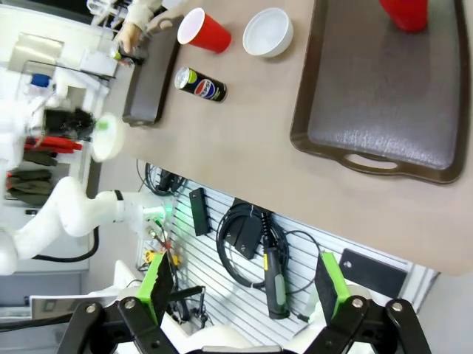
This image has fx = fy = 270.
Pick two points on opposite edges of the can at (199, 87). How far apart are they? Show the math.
Real span ≈ 4.5 cm
Edges: (197, 95), (204, 75)
Span in the image = √((204 − 197)² + (95 − 75)²) = 21 px
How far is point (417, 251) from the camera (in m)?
0.319
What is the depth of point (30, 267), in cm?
344.1
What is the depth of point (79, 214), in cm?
69.5
